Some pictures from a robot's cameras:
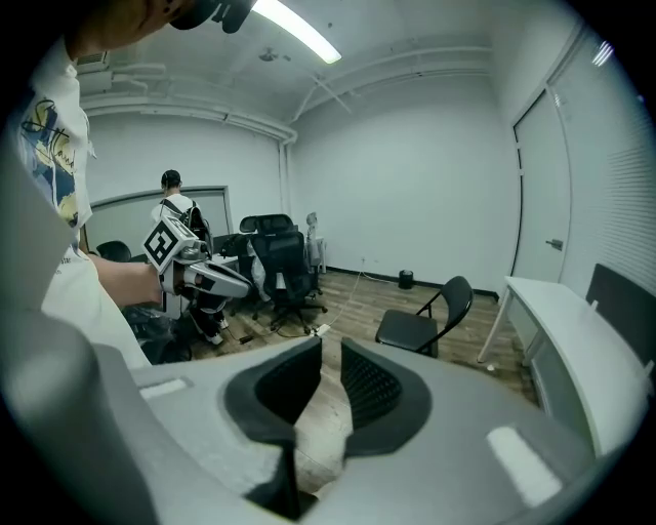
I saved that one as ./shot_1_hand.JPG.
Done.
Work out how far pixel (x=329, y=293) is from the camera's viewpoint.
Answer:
about 2.31m
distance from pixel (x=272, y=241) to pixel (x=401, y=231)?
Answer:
about 1.92m
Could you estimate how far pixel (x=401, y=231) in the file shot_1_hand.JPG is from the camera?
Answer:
about 2.25m
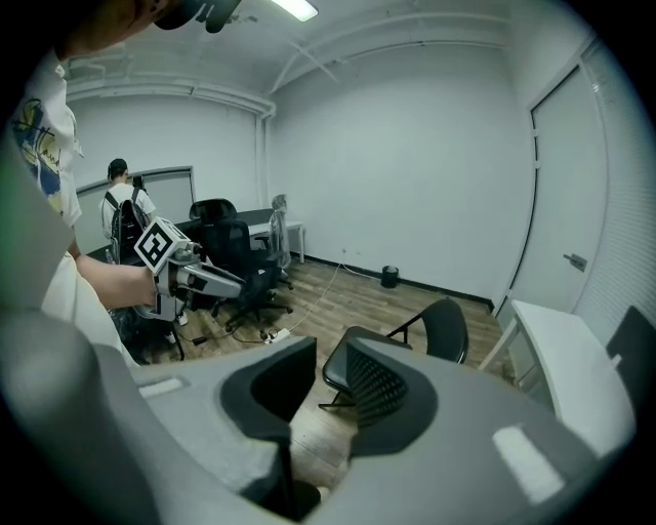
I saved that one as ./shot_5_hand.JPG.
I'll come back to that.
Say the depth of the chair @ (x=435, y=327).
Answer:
about 0.52m
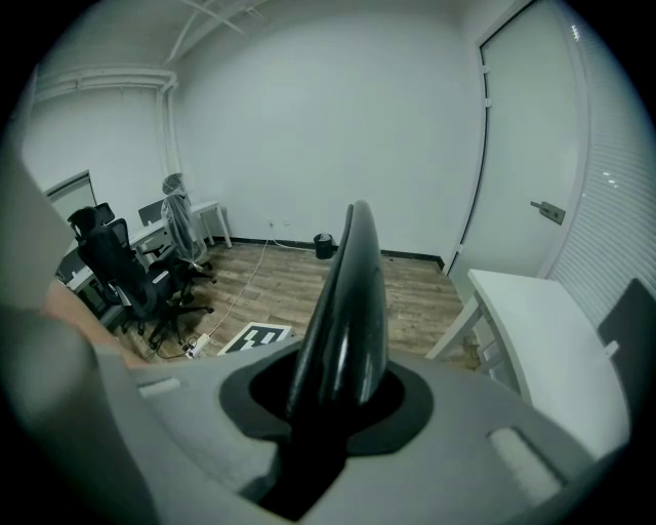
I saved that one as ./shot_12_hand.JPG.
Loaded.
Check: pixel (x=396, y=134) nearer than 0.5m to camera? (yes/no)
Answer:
no
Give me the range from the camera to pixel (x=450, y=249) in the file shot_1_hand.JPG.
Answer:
about 1.89m
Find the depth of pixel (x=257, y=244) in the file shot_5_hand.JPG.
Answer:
about 2.25m
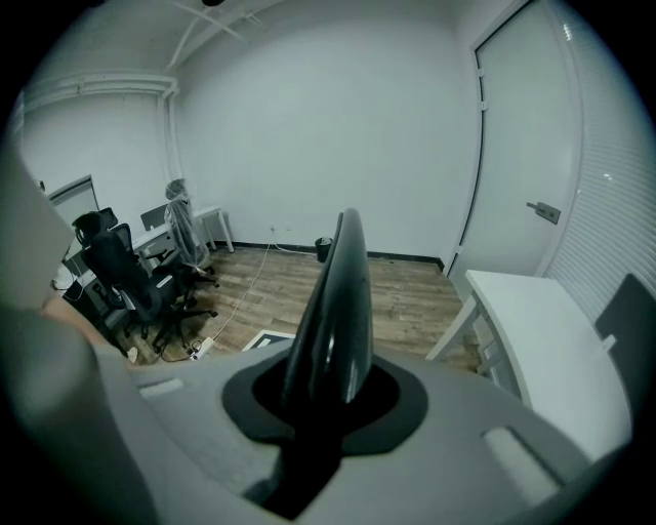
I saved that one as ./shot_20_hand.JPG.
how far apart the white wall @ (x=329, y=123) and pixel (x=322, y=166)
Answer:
about 0.44m
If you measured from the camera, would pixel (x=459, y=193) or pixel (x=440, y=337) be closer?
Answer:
pixel (x=440, y=337)
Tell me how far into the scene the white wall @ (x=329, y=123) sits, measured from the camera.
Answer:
about 1.21m
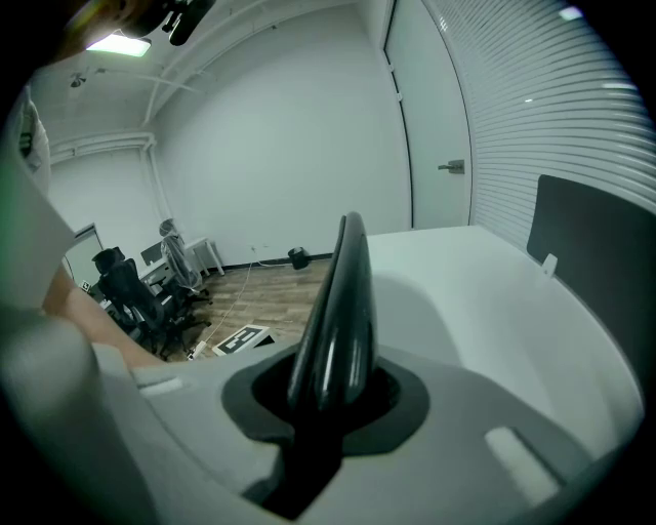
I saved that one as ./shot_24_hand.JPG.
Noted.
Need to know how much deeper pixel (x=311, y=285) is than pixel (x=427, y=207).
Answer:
about 0.63m
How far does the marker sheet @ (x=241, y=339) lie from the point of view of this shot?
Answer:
about 0.17m
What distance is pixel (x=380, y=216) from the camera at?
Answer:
about 1.79m
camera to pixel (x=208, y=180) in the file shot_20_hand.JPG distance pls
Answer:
about 1.83m
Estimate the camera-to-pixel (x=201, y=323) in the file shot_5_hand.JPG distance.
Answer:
about 1.33m
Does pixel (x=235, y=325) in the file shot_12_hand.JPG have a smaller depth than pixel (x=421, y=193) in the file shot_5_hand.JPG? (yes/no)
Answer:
yes
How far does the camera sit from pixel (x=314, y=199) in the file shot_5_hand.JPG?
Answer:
about 2.42m
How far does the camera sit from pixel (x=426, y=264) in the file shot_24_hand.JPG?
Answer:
about 0.40m
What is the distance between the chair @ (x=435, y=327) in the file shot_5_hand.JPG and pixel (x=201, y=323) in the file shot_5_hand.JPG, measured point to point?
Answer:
about 2.01m
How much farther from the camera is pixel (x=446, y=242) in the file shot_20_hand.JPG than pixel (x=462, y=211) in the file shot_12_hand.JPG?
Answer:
0.27m
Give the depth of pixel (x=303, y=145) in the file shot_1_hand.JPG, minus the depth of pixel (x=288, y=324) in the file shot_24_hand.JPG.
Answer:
1.44m
